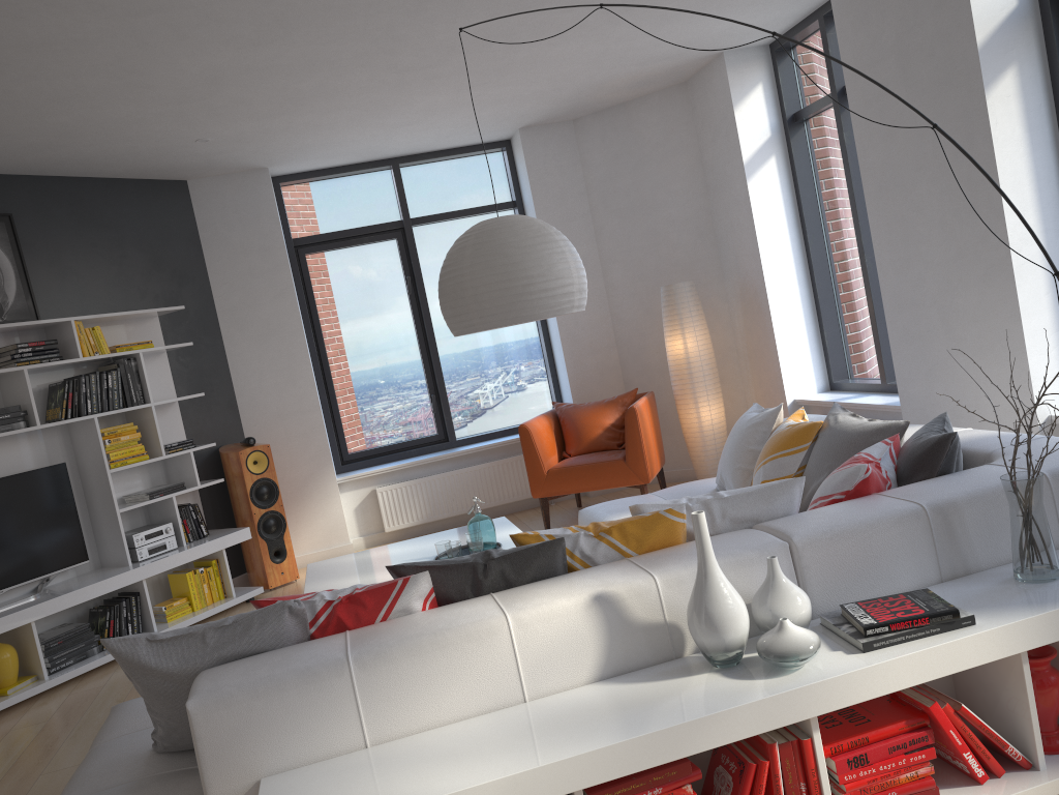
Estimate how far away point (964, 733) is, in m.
2.328
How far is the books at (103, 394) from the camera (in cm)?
571.1
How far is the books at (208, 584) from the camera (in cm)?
613.0
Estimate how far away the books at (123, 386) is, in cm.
592.0
